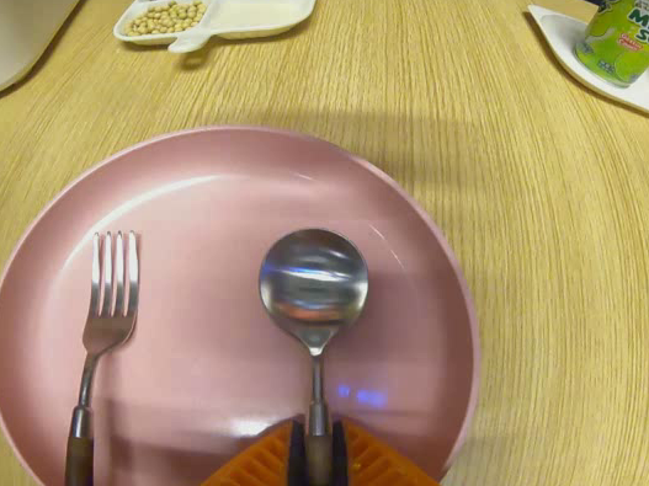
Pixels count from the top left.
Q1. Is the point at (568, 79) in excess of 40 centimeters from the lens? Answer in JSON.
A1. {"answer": false}

